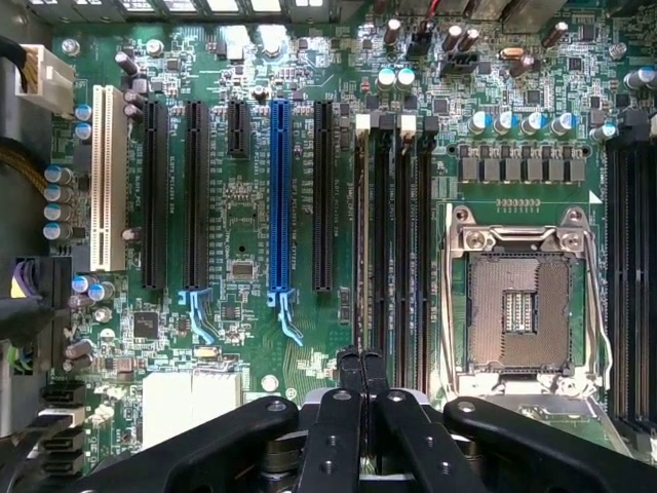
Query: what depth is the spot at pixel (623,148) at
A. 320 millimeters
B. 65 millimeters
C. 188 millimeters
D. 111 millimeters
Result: C
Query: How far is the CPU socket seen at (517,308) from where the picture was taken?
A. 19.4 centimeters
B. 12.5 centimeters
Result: A
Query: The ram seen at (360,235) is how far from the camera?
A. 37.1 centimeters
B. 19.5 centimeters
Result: B
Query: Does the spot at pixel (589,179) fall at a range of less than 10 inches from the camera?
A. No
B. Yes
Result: B
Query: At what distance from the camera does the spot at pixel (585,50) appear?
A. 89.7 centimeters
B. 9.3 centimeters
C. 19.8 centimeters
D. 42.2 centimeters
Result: C
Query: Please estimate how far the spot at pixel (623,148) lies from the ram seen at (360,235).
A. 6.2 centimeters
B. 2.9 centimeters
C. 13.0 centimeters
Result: C
